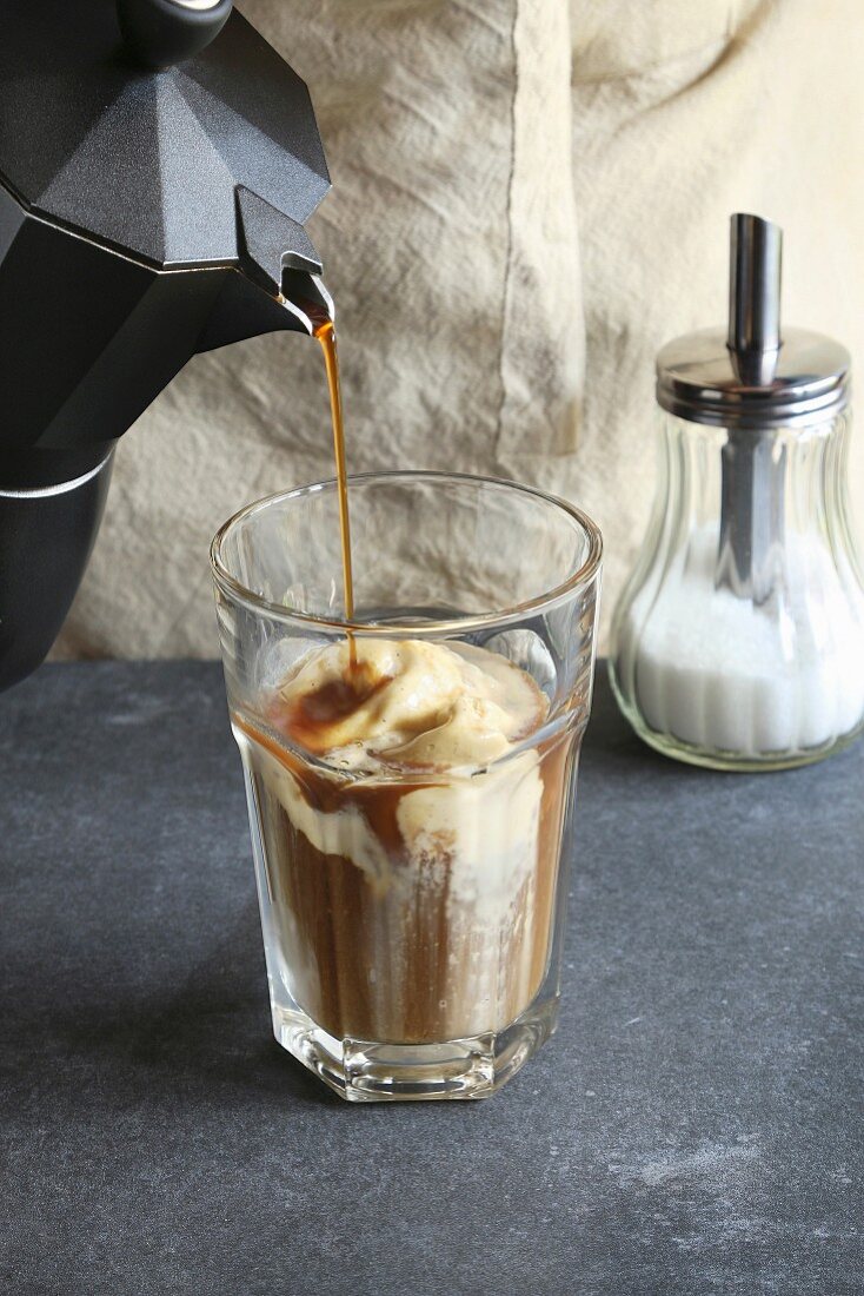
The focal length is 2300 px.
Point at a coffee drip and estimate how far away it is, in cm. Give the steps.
Location: (338, 440)
Edges: (323, 295), (353, 668)
Size in pixels = sqrt((353 - 323)**2 + (668 - 295)**2) = 374 px
True size ~ 8.8 cm
Distance = focal length * true size / size in pixels = 2300 * 8.8 / 374 = 54.1 cm
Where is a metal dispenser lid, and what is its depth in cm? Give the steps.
Location: (752, 350)
Edges: (752, 428), (758, 218)
Size in pixels = sqrt((758 - 752)**2 + (428 - 218)**2) = 210 px
True size ~ 6.1 cm
Distance = focal length * true size / size in pixels = 2300 * 6.1 / 210 = 66.8 cm
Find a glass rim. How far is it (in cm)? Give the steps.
Location: (409, 627)
Edges: (210, 566), (598, 557)
Size in pixels = sqrt((598 - 210)**2 + (566 - 557)**2) = 388 px
True size ~ 8.8 cm
Distance = focal length * true size / size in pixels = 2300 * 8.8 / 388 = 52.2 cm
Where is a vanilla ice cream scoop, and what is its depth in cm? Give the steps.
Location: (409, 703)
Edges: (276, 701), (545, 707)
Size in pixels = sqrt((545 - 276)**2 + (707 - 701)**2) = 269 px
True size ~ 6.3 cm
Distance = focal length * true size / size in pixels = 2300 * 6.3 / 269 = 53.9 cm
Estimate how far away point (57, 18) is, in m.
0.488
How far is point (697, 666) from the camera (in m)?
0.691
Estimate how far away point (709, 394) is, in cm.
66.8
